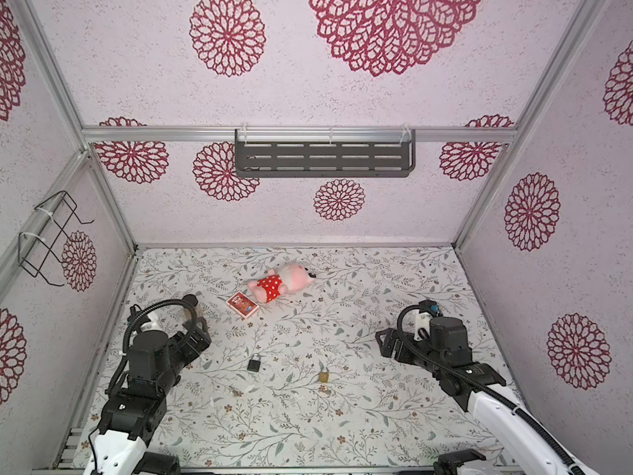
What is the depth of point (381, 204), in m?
1.160
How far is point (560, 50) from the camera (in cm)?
79.3
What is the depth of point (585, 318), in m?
0.775
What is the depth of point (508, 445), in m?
0.511
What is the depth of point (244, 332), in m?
1.013
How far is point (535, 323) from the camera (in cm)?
92.3
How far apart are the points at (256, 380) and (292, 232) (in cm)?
56.1
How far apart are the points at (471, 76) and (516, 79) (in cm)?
11.6
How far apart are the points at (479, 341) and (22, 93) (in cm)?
129.6
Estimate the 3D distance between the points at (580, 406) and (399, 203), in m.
0.716
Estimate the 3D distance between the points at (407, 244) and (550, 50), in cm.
63.4
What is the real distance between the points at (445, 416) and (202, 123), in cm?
98.6
